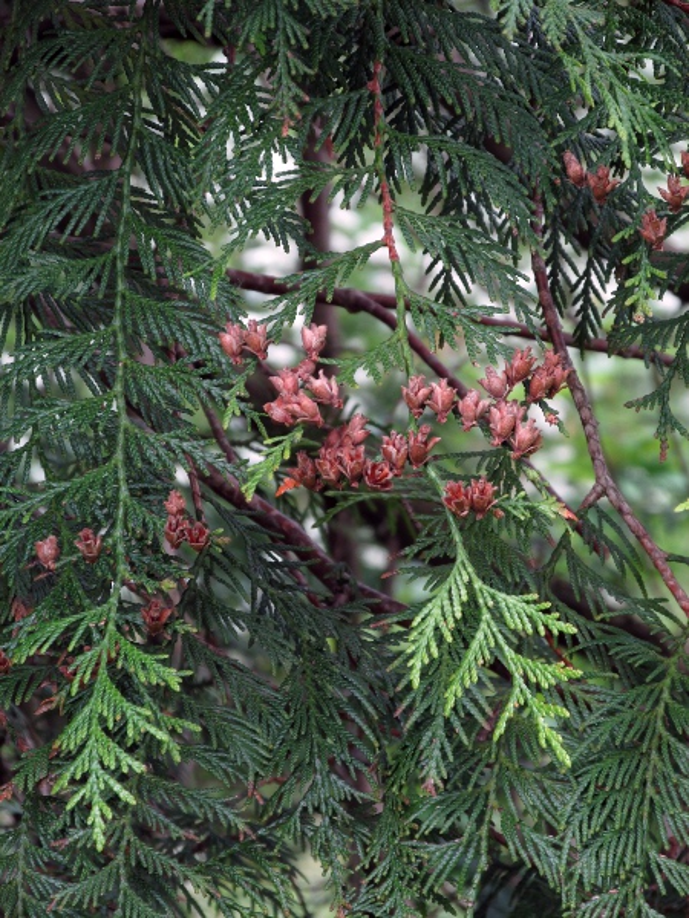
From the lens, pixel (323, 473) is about 16.8in away.
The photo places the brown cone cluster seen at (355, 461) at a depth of 16.6in.
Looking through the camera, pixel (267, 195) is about 17.8in away.
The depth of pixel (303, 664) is 18.8in.
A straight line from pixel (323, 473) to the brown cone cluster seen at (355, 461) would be 0.4in long.
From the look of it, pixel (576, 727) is 17.7in from the camera.
